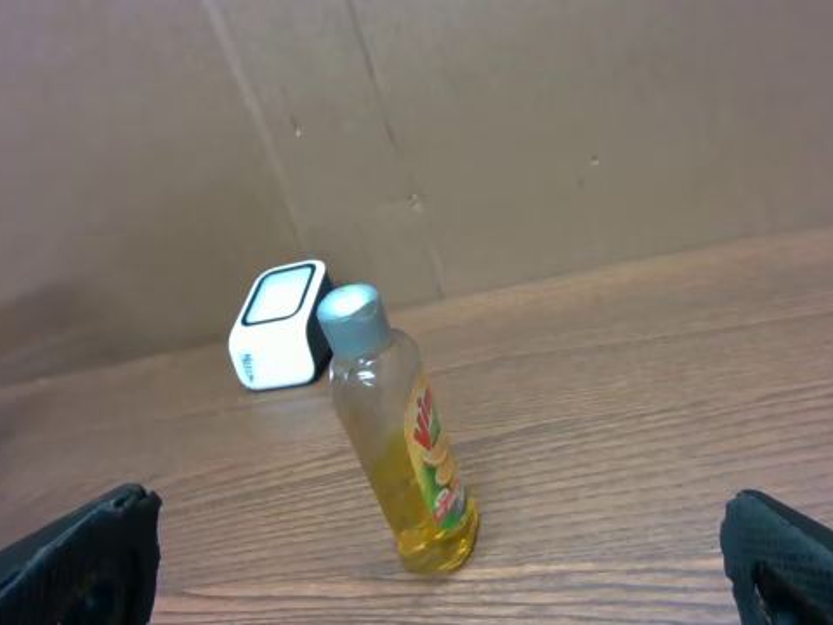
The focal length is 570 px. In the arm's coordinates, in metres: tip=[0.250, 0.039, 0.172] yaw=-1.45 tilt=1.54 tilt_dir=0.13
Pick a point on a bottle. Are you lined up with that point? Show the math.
Bottle: at (384, 405)
Spot straight below the gripper: below the picture
Offset right in the picture ≈ -0.060 m
Offset up in the picture ≈ 0.155 m
Picture right, in the arm's axes = (cos(yaw), sin(yaw)) = (cos(-1.45), sin(-1.45)) = (0.121, -0.993)
Picture up, in the arm's axes = (-sin(yaw), cos(yaw)) = (0.993, 0.121)
Move = offset right * picture right + offset up * picture up = -0.060 * (0.121, -0.993) + 0.155 * (0.993, 0.121) = (0.147, 0.078) m
Goal = tip + move = (0.250, 0.039) + (0.147, 0.078) = (0.397, 0.117) m
Length of the move = sqrt(0.147^2 + 0.078^2) = 0.166 m
Lined up (within 0.02 m)? 0.166 >= 0.02, so no
